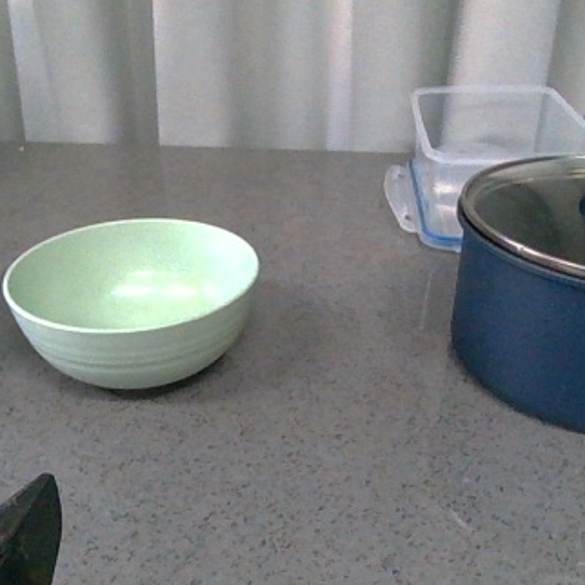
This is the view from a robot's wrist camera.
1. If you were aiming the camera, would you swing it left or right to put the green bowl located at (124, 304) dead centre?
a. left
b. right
a
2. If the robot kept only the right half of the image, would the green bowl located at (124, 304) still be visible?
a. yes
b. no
b
